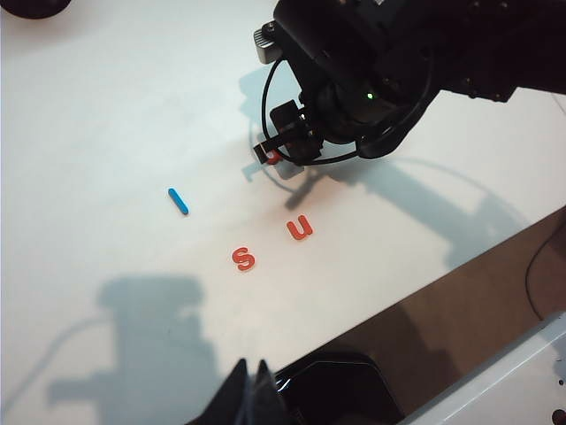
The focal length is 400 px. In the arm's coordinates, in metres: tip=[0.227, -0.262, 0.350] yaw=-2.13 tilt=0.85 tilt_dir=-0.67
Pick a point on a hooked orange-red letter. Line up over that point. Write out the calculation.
Hooked orange-red letter: at (242, 258)
Where the gripper would land: (237, 358)
Offset right in the image ≈ -0.001 m
Offset up in the image ≈ 0.097 m
Image right, in the arm's axes = (cos(yaw), sin(yaw)) = (cos(-2.13), sin(-2.13)) = (-0.531, -0.848)
Image up, in the arm's axes = (-sin(yaw), cos(yaw)) = (0.848, -0.531)
Move = offset right × image right + offset up × image up = -0.001 × (-0.531, -0.848) + 0.097 × (0.848, -0.531) = (0.083, -0.051) m
Goal = tip + move = (0.227, -0.262) + (0.083, -0.051) = (0.310, -0.313) m
Length of the move = √(0.083² + (-0.051)²) = 0.097 m
Lined up already (within 0.02 m)? 0.097 ≥ 0.02, so no
